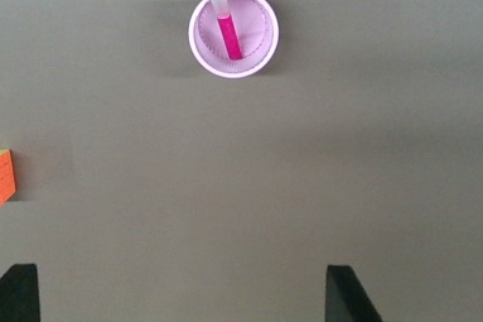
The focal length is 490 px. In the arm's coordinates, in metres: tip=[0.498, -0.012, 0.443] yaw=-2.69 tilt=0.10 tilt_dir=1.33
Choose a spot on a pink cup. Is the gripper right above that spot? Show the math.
Pink cup: at (216, 63)
Going straight down, the gripper lands at: (226, 102)
Offset right in the image ≈ -0.008 m
Offset up in the image ≈ 0.052 m
Image right, in the arm's axes = (cos(yaw), sin(yaw)) = (cos(-2.69), sin(-2.69)) = (-0.900, -0.436)
Image up, in the arm's axes = (-sin(yaw), cos(yaw)) = (0.436, -0.900)
Move = offset right × image right + offset up × image up = -0.008 × (-0.900, -0.436) + 0.052 × (0.436, -0.900) = (0.030, -0.043) m
Target = tip + move = (0.498, -0.012) + (0.030, -0.043) = (0.528, -0.055) m
Distance to move = √(0.030² + (-0.043)²) = 0.052 m
Lined up (within 0.02 m)? 0.052 ≥ 0.02, so no
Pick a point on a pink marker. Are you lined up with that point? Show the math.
Pink marker: at (222, 9)
Going straight down, the gripper lands at: (226, 102)
Offset right in the image ≈ 0.002 m
Offset up in the image ≈ 0.107 m
Image right, in the arm's axes = (cos(yaw), sin(yaw)) = (cos(-2.69), sin(-2.69)) = (-0.900, -0.436)
Image up, in the arm's axes = (-sin(yaw), cos(yaw)) = (0.436, -0.900)
Move = offset right × image right + offset up × image up = 0.002 × (-0.900, -0.436) + 0.107 × (0.436, -0.900) = (0.045, -0.097) m
Target = tip + move = (0.498, -0.012) + (0.045, -0.097) = (0.543, -0.109) m
Distance to move = √(0.045² + (-0.097)²) = 0.107 m
Lined up (within 0.02 m)? 0.107 ≥ 0.02, so no
